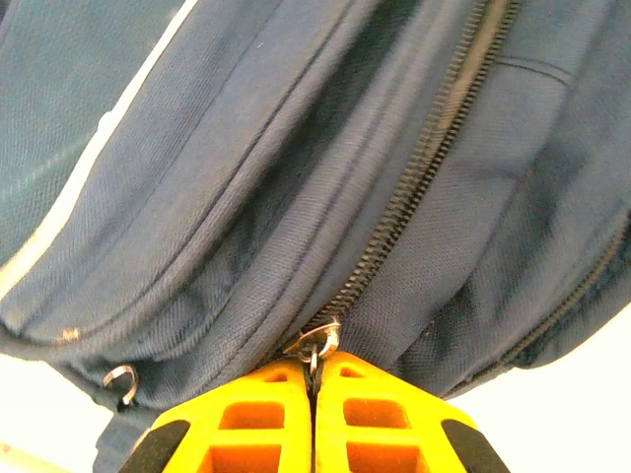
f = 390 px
Camera distance of the surface at (51, 76) in cm?
~14.7 cm

What depth does the camera see the surface at (320, 378) at in cm?
~7.8 cm

In this photo, does the surface at (459, 428) lie less than 2 cm from the point the shot was taken from?
no

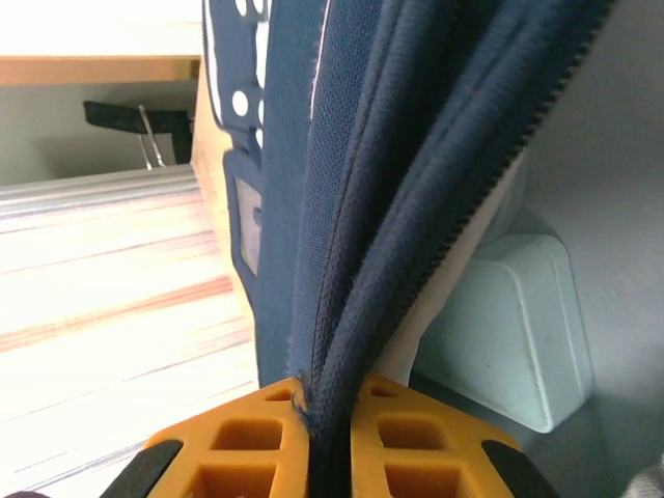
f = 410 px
Camera distance of the surface at (289, 452) in cm?
~6.0 cm

What depth does the camera see the surface at (551, 246) at in cm?
~17.6 cm

In this photo, does the surface at (114, 422) lie less than 40 cm from the point the shot was taken from?
no

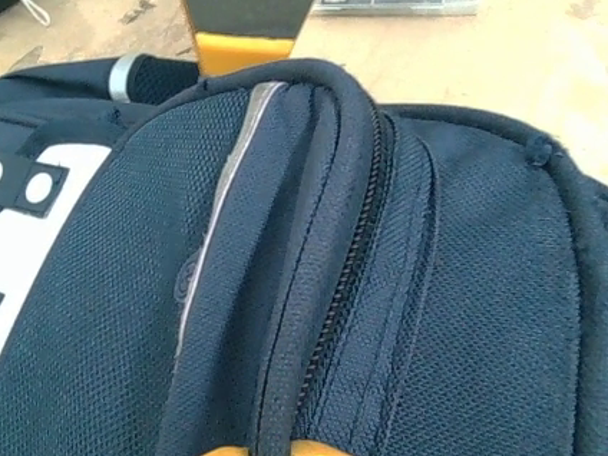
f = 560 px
Camera distance of the surface at (409, 445) in cm?
~9.4 cm

What depth does the camera see the surface at (562, 266) at in cm?
~11.1 cm

In this photo, does the surface at (448, 167) lie less than 10 cm from the point the shot was taken from?
no

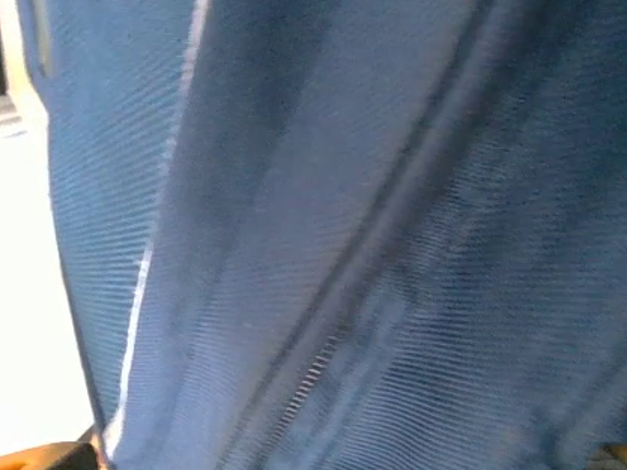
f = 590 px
Camera distance of the surface at (39, 203) in cm?
~81.8 cm

What depth does the camera see the surface at (0, 177) at in cm?
~81.1 cm

In this photo, does the surface at (593, 466) lie less than 20 cm from the point the shot was taken from?
yes

